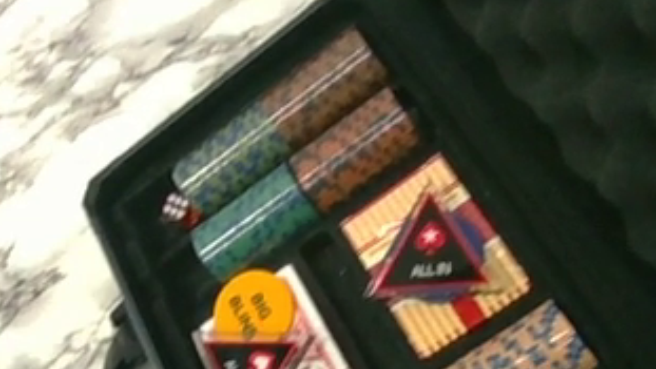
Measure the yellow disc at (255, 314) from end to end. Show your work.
Physical size ≈ 4.0 cm
Endpoints: (255, 270), (255, 340)
Apparent size = 340 - 270 = 70 px
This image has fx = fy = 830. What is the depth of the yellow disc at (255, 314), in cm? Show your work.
Depth = focal length * physical size / apparent size = 830 * 4.0 / 70 = 47.4 cm
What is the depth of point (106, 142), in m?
0.579
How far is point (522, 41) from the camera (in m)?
0.385
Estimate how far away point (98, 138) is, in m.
0.582
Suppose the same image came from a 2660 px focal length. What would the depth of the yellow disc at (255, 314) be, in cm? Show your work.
Depth = focal length * physical size / apparent size = 2660 * 4.0 / 70 = 152.0 cm
